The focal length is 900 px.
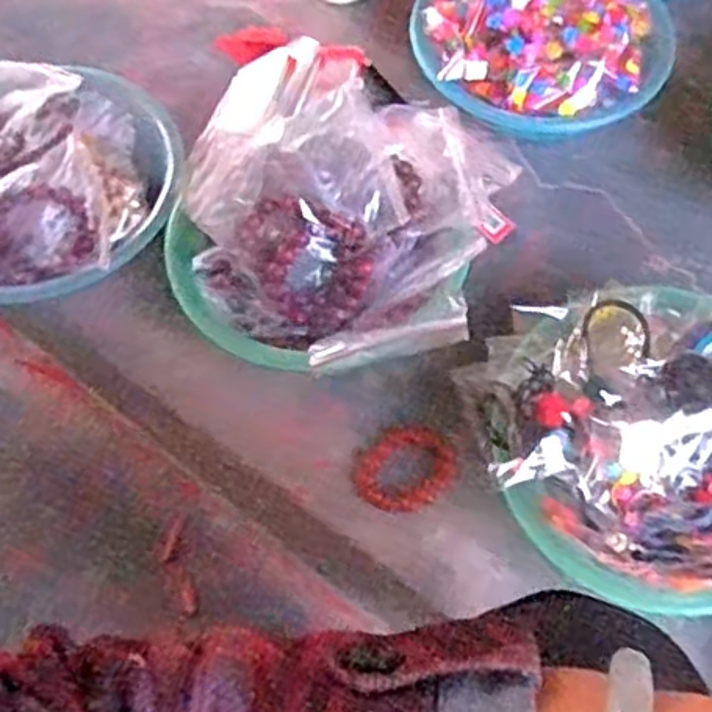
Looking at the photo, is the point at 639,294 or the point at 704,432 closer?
the point at 704,432

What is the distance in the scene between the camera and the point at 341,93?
2.247 ft

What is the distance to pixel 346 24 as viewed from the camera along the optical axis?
37.36 inches

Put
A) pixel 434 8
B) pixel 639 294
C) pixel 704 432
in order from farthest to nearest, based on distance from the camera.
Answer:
pixel 434 8, pixel 639 294, pixel 704 432

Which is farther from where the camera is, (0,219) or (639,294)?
(0,219)

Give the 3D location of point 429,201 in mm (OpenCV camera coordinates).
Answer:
(58, -121, 698)

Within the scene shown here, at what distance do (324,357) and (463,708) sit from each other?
38.4 centimetres

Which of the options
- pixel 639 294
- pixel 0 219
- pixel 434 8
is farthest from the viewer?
pixel 434 8

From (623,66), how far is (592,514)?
0.44m

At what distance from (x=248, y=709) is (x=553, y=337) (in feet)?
1.36

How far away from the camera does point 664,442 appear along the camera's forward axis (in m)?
0.59

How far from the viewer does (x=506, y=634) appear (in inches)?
11.74

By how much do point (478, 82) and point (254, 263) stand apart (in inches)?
10.73

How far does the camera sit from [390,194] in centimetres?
68.7

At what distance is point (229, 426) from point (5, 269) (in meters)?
0.22

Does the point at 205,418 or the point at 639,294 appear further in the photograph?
the point at 205,418

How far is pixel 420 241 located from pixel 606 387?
0.18 metres

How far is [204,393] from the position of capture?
0.76 meters

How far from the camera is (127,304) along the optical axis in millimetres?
748

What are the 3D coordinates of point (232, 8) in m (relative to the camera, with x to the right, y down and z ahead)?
(-0.128, -0.364, 0.944)

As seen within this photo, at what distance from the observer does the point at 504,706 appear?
0.28 m

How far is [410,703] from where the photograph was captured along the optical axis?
28.6 cm

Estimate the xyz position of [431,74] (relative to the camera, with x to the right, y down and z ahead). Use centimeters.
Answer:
(6.9, -25.8, 81.3)
